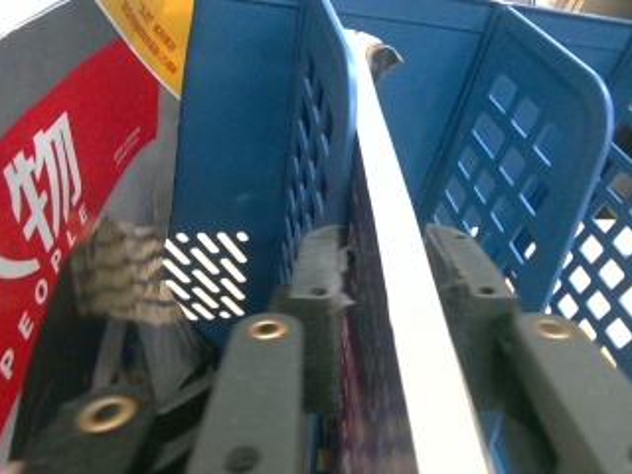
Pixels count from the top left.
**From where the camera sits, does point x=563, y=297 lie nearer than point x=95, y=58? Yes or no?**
no

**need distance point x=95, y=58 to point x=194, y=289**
From point x=95, y=58 to point x=194, y=289 it is 17.3 cm.

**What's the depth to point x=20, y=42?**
The picture puts point x=20, y=42 at a depth of 8.9 cm.

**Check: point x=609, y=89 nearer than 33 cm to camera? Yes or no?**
yes

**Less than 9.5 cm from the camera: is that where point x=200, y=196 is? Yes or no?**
no

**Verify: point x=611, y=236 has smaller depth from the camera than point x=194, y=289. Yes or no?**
yes

